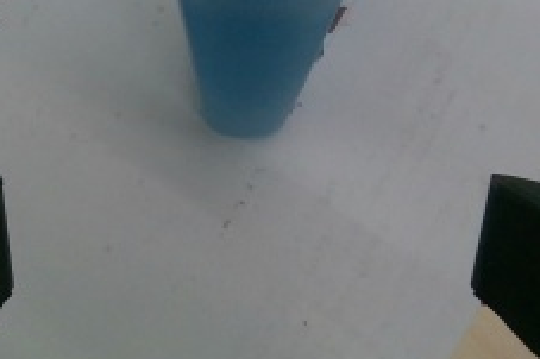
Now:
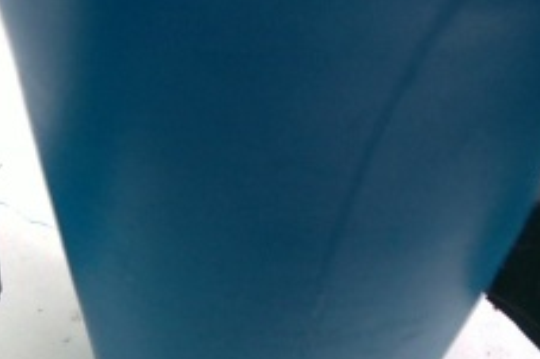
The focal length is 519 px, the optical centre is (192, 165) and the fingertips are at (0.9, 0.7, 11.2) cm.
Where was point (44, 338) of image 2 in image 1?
[141, 22]
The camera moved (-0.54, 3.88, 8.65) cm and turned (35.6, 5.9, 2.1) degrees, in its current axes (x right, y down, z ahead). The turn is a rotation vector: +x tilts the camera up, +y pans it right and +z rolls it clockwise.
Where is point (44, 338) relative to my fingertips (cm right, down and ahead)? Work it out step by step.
Same point in image 1: (141, 22)
Lens distortion: small
Without the rotation = (141, 22) rotated by (-35.6, -5.9, -2.1) degrees = (83, 360)
Shift in x = 83 - 44 = 39 px
Pixels from centre = 83 - 192 = -109 px
Depth = (focal length * move right - pixels from centre * move ahead) / shift = (519 * (-0.54) - (-109) * 8.65) / 39 = (-280.26 - (-942.85)) / 39 = 662.59 / 39 = 17.0 cm
Right of the camera = (x - centre x) * depth / focal length = (44 - 192) * 17.0 / 519 = -4.8 cm
Down from the camera = (y - centre y) * depth / focal length = (338 - 165) * 17.0 / 519 = 5.7 cm
From the fingertips = (right, down, depth) - fingertips = (-4.8, 5.7, 17.0) - (0.9, 0.7, 11.2) = (-5.7, 5.0, 5.8) cm
Between the fingers? no
